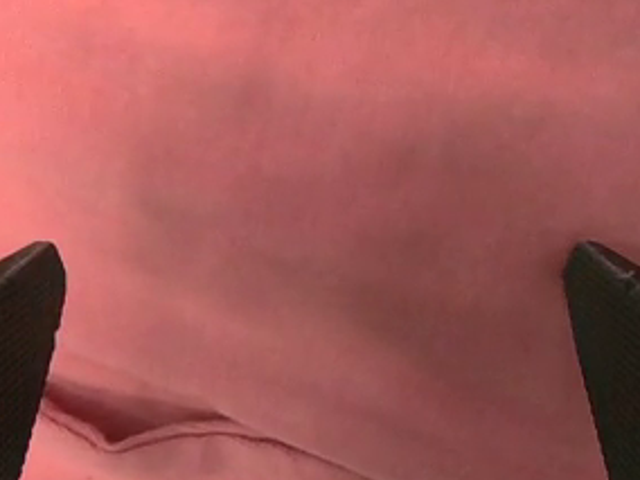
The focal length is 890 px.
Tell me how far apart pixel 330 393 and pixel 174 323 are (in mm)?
36

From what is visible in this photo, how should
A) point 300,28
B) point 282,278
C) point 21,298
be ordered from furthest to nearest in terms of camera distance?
1. point 282,278
2. point 300,28
3. point 21,298

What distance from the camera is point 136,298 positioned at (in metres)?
0.188

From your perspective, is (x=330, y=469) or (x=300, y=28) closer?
(x=300, y=28)

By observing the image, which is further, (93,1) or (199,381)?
(199,381)

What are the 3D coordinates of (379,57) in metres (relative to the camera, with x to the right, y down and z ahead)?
(0.010, -0.031, 0.149)

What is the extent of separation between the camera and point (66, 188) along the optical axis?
0.183 metres

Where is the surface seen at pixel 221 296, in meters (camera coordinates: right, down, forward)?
(-0.020, 0.011, 0.180)

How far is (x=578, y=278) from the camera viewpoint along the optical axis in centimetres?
14.4

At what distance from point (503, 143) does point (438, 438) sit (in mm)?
60

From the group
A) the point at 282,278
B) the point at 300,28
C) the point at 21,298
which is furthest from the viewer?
the point at 282,278

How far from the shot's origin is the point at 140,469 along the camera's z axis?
206 mm

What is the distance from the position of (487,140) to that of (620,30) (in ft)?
0.091

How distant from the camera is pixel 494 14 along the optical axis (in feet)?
0.464

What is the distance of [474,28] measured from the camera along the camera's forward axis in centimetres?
14.3

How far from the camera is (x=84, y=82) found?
171 millimetres

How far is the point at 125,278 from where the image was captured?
7.37 inches

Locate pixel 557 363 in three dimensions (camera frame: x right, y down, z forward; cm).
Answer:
(4.2, 2.2, 16.0)

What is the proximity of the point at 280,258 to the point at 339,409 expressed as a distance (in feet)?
0.108

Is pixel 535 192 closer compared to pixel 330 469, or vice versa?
pixel 535 192

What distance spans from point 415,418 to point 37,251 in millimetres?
78

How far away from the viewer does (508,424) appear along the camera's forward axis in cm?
16.8

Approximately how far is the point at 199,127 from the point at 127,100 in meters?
0.016
